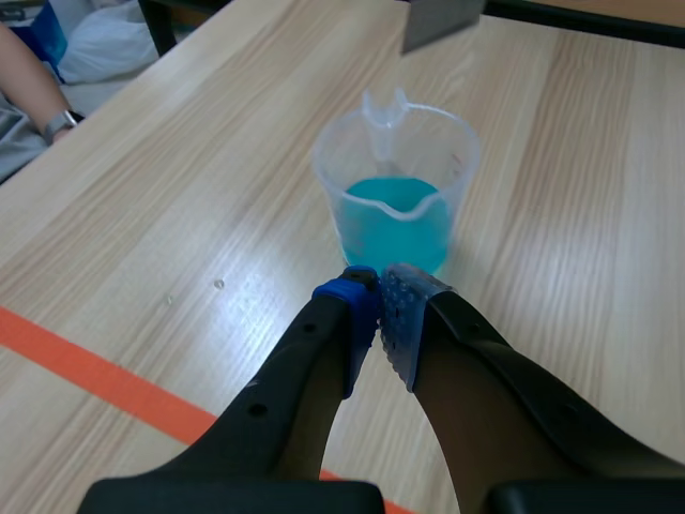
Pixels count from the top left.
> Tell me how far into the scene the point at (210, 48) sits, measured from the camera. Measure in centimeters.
about 47.2cm
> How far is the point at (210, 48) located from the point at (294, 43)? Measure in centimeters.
about 9.6cm
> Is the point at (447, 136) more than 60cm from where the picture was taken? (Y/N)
N
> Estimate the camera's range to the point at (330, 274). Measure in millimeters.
about 295mm
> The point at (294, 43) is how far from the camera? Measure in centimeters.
about 47.4cm
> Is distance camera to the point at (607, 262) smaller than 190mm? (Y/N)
N
